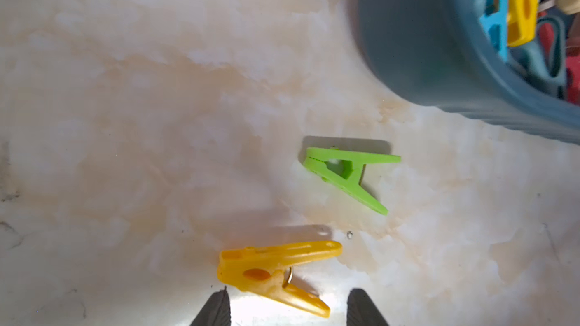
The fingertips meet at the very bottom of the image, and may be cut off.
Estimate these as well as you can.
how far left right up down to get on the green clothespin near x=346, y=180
right by 29 mm, up by 21 mm
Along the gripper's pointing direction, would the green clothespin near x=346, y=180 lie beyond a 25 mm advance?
yes
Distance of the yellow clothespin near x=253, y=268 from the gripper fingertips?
about 22 mm
